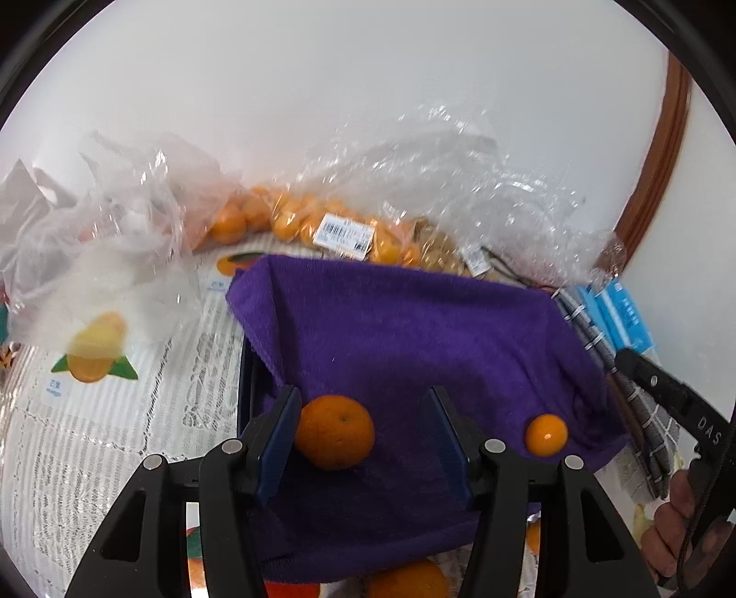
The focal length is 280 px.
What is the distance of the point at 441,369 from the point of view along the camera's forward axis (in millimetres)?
216

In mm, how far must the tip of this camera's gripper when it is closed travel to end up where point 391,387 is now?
67

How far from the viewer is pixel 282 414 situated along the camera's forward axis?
0.309 feet

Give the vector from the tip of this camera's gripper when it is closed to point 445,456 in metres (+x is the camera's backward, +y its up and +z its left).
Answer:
(0.044, -0.012, -0.028)

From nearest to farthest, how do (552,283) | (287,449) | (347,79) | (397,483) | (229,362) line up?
1. (287,449)
2. (397,483)
3. (229,362)
4. (347,79)
5. (552,283)

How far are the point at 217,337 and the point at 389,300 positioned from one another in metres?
0.14

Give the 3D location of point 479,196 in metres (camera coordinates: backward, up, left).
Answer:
(-0.337, 0.168, -0.158)

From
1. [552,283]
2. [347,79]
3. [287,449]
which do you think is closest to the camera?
[287,449]

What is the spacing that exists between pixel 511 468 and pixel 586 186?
58.4cm

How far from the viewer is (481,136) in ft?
1.03

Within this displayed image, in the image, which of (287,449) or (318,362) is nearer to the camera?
(287,449)

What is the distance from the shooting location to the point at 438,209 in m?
0.33

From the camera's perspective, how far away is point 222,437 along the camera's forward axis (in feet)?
0.46

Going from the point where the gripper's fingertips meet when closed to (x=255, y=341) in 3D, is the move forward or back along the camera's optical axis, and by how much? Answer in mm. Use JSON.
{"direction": "forward", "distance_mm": 20}

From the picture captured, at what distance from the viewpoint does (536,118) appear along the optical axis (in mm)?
291

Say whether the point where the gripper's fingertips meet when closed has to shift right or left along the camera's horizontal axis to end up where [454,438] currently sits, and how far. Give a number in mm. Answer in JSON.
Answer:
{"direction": "right", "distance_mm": 29}

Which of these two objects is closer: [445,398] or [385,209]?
[445,398]

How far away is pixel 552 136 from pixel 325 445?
1.707 feet

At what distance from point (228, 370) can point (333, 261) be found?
0.12m

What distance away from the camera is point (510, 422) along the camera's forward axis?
19.2 centimetres

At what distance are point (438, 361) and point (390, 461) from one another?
9.5cm

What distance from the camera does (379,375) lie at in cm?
19.7

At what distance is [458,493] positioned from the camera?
0.07m

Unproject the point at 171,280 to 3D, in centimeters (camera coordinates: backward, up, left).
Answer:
(-20.8, 3.5, 17.0)

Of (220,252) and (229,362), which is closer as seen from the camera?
(229,362)

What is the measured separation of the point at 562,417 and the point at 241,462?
0.27 metres

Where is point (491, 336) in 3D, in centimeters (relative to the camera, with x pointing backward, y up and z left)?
(-26.0, -1.7, -12.7)
